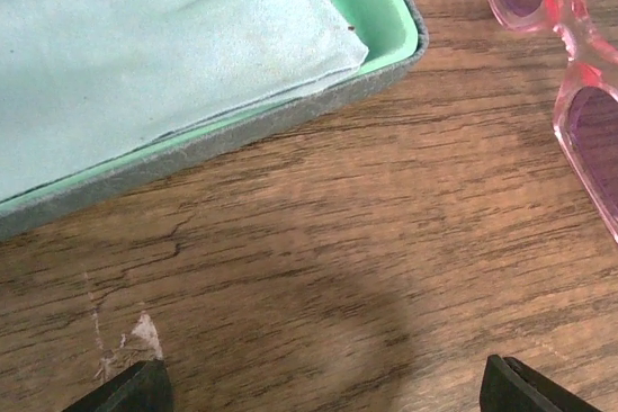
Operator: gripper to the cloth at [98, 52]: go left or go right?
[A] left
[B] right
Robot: A
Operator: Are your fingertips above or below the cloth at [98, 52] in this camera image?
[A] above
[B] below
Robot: B
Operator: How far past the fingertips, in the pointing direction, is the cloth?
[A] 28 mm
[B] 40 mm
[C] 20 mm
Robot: B
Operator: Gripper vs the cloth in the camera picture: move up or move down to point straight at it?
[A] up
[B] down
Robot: A
